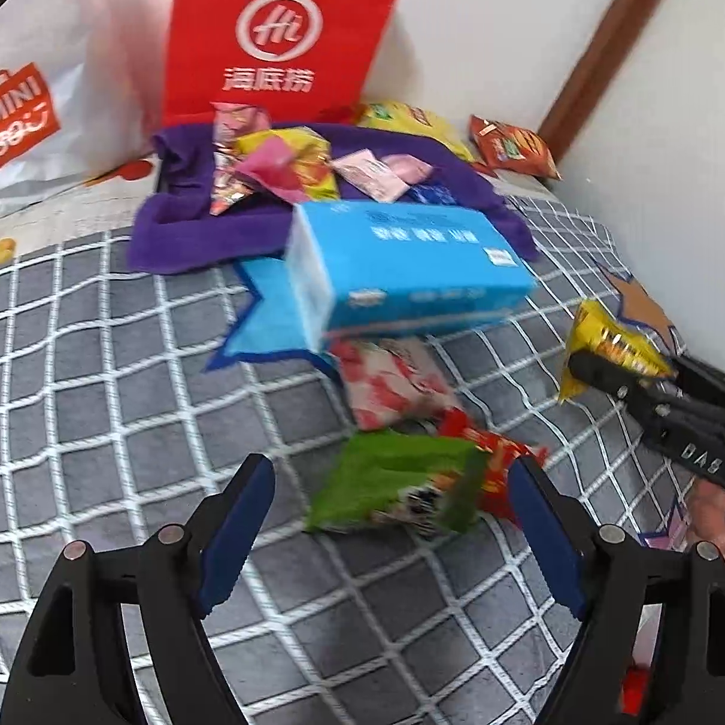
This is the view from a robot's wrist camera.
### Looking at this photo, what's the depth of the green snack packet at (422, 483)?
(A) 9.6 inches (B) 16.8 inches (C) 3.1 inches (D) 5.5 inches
(D)

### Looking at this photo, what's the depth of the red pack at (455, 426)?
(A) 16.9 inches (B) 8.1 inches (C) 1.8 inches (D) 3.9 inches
(B)

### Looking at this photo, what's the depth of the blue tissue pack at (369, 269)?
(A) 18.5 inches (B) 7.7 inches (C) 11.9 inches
(B)

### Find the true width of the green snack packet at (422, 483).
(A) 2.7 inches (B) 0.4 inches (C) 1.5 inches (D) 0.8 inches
(C)

